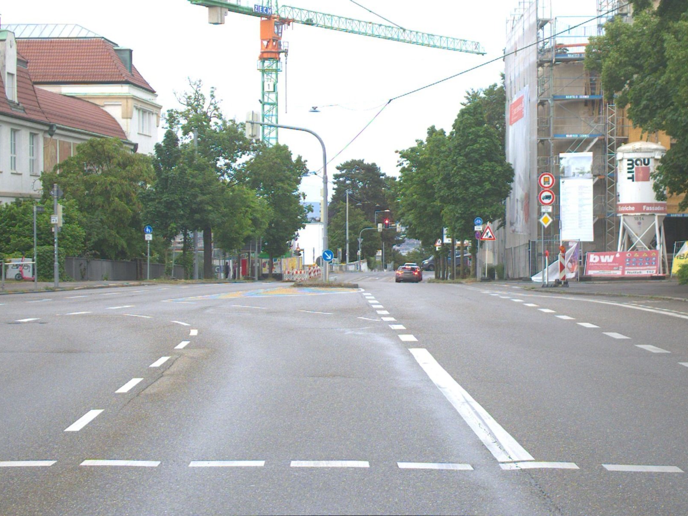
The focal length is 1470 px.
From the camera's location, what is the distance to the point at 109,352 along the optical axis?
65.9ft

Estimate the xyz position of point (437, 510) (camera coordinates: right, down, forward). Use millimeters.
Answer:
(530, 1420, 8348)

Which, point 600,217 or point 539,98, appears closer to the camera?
point 600,217

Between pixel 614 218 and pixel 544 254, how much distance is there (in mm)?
5930

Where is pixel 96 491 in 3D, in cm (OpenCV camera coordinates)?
(-147, 138, 876)

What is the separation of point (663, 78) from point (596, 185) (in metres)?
25.4

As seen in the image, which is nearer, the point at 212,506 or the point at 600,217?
the point at 212,506

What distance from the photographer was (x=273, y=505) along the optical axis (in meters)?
8.34

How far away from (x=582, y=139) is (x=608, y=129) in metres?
1.52

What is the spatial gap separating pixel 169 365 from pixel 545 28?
62.3 m

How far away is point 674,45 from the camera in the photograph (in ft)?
152

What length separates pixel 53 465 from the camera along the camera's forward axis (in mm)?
9875

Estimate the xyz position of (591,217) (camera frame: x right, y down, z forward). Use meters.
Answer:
(12.10, -1.95, 72.08)

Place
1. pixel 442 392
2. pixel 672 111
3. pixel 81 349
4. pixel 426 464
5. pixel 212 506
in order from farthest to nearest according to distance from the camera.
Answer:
pixel 672 111, pixel 81 349, pixel 442 392, pixel 426 464, pixel 212 506

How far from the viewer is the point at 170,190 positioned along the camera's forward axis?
7852cm

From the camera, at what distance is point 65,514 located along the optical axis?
800cm

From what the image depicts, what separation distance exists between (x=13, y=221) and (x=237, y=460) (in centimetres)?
5997

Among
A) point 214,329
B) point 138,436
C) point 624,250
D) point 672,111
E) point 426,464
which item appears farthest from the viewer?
point 624,250

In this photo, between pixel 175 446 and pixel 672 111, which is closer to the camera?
pixel 175 446

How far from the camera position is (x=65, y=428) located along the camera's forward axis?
11.9 meters

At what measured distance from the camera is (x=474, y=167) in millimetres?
75580

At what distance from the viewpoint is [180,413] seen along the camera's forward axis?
12.8m

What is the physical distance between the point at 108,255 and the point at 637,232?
26.3m
